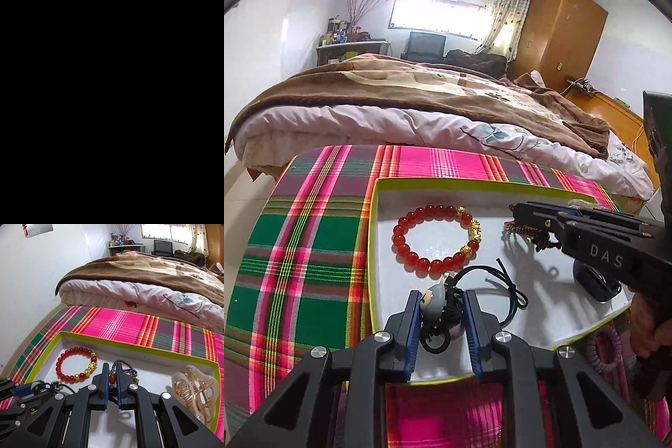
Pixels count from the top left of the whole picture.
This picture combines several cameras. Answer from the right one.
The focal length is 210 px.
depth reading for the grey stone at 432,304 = 107 millimetres.
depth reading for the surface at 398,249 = 156 millimetres.
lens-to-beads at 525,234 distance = 179 millimetres.
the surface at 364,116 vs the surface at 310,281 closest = The surface at 310,281.
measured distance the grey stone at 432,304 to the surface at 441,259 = 58 millimetres.
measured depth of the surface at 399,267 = 151 millimetres.
